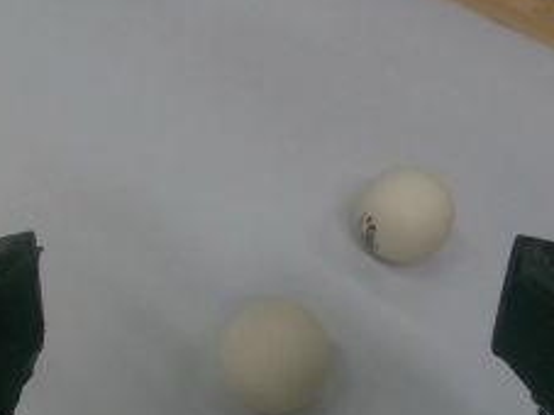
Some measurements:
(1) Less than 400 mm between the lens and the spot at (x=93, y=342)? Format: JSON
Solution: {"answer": true}
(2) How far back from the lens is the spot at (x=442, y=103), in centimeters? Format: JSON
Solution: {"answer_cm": 32.2}
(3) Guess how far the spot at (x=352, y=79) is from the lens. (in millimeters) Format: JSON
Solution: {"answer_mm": 321}
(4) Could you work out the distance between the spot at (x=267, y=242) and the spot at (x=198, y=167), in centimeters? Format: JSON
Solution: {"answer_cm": 5.3}
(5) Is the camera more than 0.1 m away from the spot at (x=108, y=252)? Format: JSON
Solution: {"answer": true}
